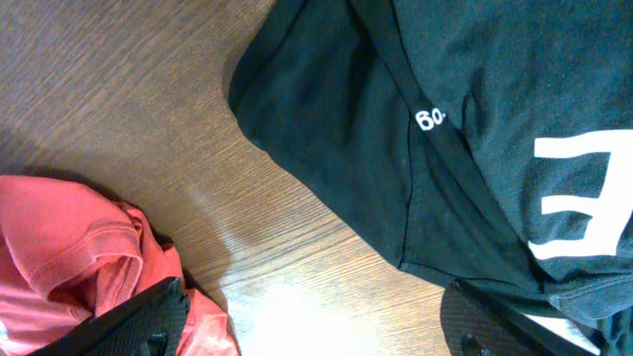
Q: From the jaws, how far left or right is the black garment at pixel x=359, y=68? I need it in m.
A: right by 0.024 meters
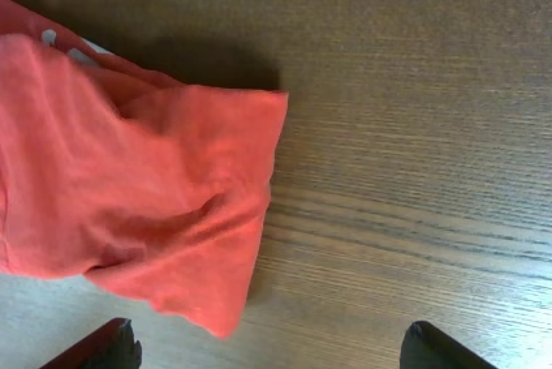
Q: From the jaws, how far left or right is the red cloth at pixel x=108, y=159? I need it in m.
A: left by 0.083 meters
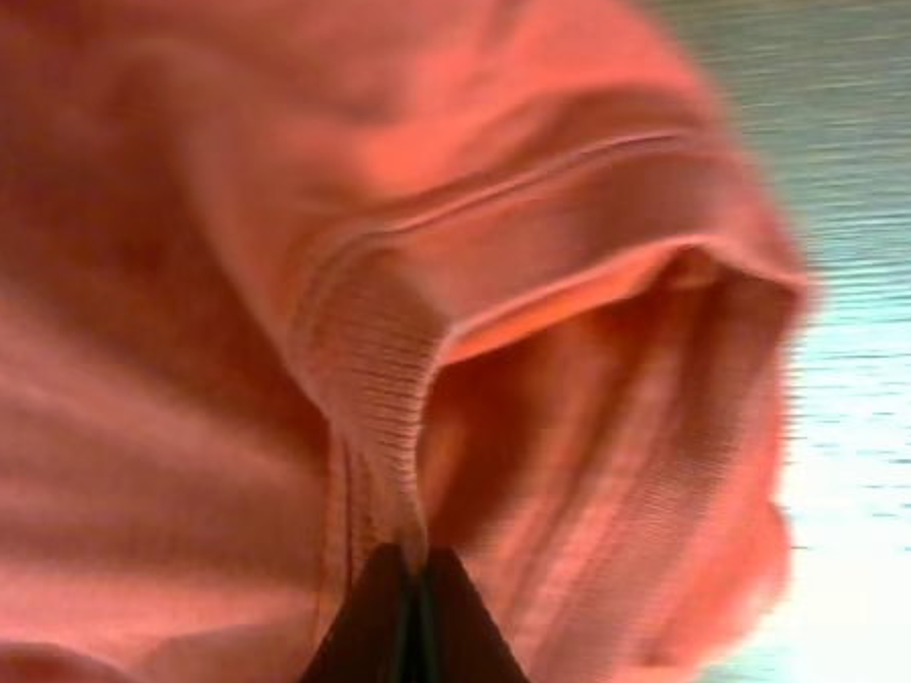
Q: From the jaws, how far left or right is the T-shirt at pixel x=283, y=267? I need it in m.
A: left by 0.025 meters
